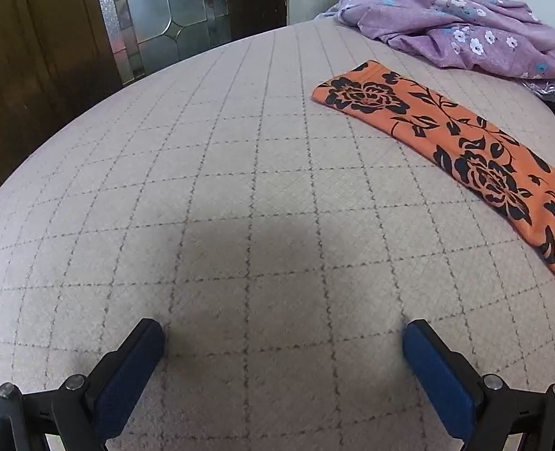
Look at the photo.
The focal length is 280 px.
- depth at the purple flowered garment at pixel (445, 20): 0.279 m
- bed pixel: (214, 200)
